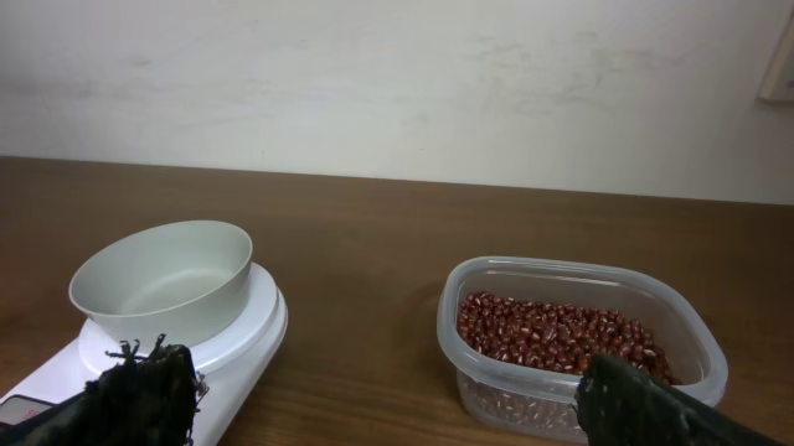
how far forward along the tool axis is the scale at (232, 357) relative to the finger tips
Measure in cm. About 14.3 cm
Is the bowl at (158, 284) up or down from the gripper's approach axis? Down
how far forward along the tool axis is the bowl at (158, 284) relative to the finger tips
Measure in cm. About 21.0 cm
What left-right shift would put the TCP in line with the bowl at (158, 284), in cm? 19.8 cm to the left
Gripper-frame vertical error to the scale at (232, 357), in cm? 13.1 cm down
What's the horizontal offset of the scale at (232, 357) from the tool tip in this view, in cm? 11.3 cm to the left
